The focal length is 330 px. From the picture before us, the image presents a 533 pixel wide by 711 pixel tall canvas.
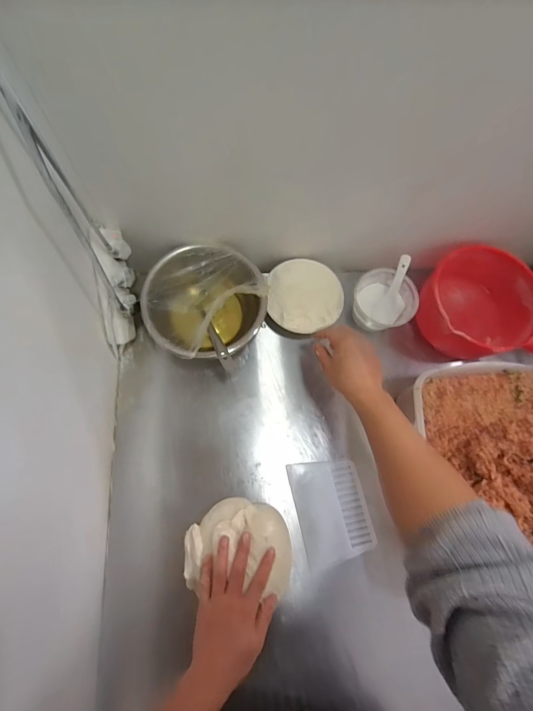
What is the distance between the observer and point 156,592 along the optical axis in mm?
661

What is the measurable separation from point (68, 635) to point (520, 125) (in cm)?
98.1

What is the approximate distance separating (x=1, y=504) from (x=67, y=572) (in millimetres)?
151

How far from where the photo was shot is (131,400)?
2.048 feet

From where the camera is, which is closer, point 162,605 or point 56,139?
point 56,139

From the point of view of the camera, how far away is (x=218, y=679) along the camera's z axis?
38.2 cm

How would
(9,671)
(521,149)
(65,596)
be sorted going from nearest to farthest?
(9,671) → (65,596) → (521,149)

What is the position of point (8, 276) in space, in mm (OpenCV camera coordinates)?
(-277, -83, 340)

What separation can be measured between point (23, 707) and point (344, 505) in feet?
1.610

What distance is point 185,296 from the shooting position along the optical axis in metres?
0.613

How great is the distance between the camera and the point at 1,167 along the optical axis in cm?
32.9

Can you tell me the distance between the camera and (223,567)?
47.0cm

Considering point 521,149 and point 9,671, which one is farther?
point 521,149

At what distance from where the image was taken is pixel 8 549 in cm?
32.8

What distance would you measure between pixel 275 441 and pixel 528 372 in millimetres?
445

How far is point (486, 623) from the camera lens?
26.7 cm

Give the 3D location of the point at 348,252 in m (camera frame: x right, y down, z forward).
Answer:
(0.173, -0.219, 0.740)

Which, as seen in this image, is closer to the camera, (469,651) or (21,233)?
(469,651)

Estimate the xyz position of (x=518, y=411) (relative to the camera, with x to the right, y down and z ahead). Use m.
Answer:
(0.418, 0.096, 0.578)

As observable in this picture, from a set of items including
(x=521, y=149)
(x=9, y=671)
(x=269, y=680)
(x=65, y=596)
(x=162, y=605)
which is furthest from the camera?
(x=162, y=605)

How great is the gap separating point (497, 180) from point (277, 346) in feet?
1.604

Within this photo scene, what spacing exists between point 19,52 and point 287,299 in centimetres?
46.4

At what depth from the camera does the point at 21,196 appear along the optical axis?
0.361 m
